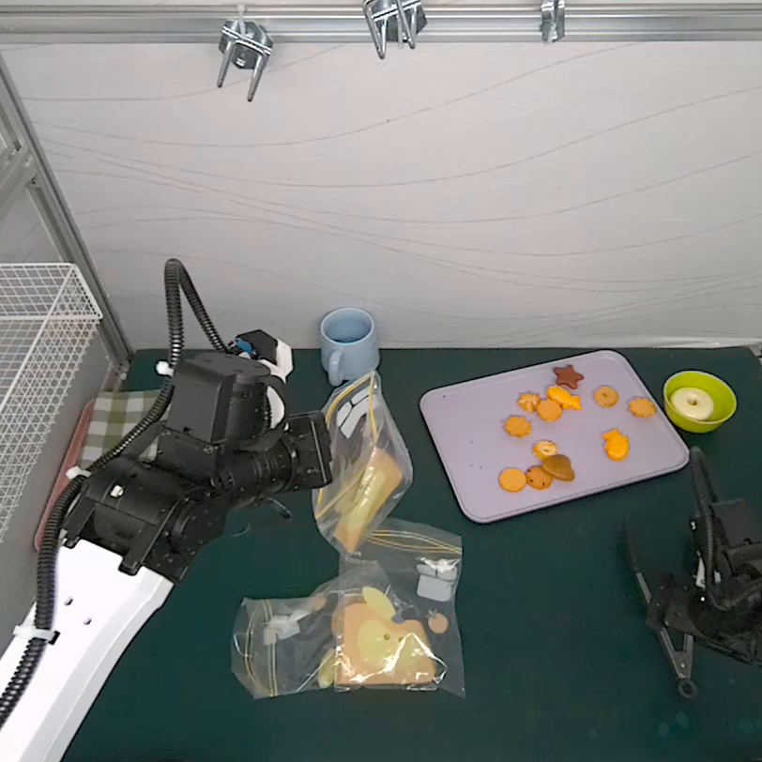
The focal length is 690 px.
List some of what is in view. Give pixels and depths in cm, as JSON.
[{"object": "clear zip bag with duck", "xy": [357, 632], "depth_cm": 86.1}]
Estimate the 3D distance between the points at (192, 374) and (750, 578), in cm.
51.7
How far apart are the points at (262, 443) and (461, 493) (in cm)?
54.8
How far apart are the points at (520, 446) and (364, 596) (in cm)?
36.7
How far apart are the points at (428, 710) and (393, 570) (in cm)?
18.7
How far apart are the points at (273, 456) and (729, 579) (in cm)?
43.3
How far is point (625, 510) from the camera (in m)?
1.046
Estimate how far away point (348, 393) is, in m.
0.726
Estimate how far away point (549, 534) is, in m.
0.999
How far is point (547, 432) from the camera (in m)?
1.128
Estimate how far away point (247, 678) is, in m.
0.840
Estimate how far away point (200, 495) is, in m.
0.469
